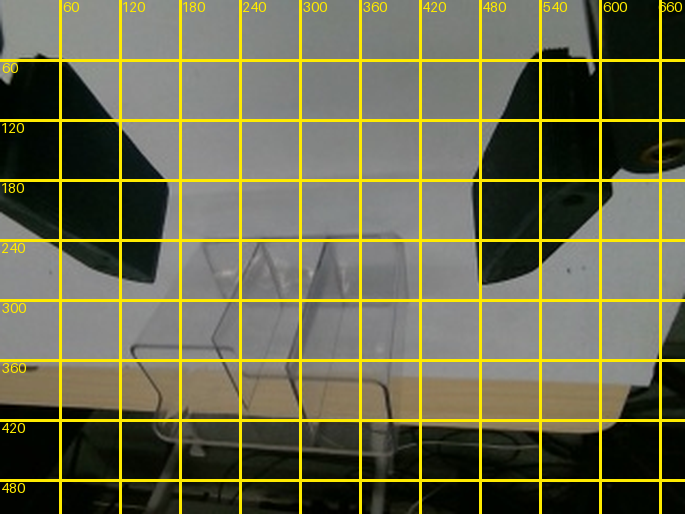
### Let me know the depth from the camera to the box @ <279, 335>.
About 23.2 cm.

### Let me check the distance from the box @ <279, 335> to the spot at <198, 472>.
About 195.8 cm.

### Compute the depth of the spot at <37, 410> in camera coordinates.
About 126.6 cm.

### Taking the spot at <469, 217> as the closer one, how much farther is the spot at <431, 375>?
About 9.0 cm.

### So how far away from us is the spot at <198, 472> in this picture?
About 190.6 cm.

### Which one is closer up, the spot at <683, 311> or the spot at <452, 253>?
The spot at <452, 253>.

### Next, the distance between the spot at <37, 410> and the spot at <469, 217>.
About 142.6 cm.

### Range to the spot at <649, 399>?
About 121.6 cm.

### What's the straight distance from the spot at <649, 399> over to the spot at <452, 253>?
About 126.8 cm.

